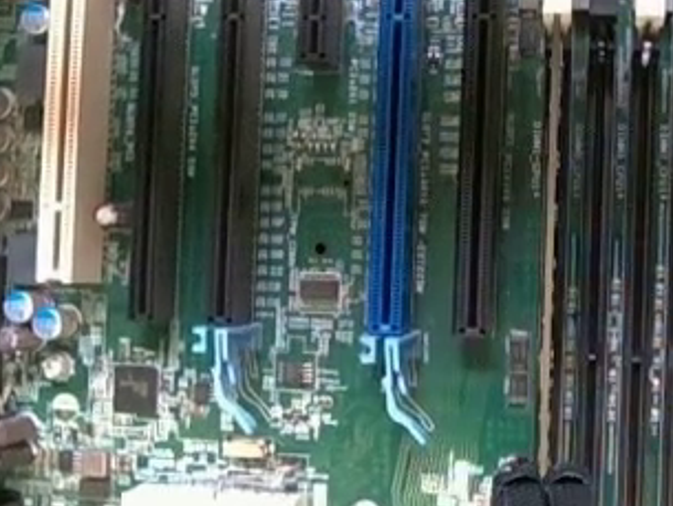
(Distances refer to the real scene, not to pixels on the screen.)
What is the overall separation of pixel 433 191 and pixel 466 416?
5.5 centimetres

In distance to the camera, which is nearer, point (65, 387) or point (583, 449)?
point (583, 449)

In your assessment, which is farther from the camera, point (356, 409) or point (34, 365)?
point (34, 365)

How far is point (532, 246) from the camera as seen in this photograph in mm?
204

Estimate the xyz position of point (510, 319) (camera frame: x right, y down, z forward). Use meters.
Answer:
(0.042, 0.016, 0.205)

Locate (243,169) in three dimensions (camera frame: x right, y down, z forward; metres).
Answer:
(-0.022, -0.021, 0.221)

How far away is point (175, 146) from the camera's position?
0.226m

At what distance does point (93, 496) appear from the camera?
23.1 centimetres

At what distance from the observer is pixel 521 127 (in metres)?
0.206

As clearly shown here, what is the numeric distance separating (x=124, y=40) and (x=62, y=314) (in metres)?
0.071

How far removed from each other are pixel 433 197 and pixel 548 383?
0.053 meters

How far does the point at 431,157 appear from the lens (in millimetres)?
212

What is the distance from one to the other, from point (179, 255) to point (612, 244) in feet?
0.352

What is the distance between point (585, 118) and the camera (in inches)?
7.82

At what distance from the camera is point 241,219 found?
22.1 cm

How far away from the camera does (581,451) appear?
0.198 meters
